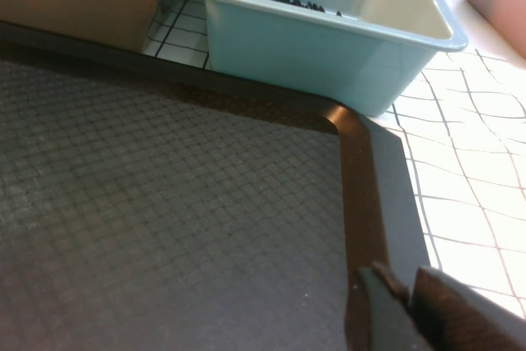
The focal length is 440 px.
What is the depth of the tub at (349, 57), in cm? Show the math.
Physical size ≈ 16.1 cm
Edge pixels: (210, 57), (431, 57)
Size in the image = 431 - 210 = 221 px
Depth = focal length × physical size / size in the image = 440 × 16.1 / 221 = 32.1 cm
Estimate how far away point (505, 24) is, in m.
0.50
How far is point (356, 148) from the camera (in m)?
0.30
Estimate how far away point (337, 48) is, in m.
0.32
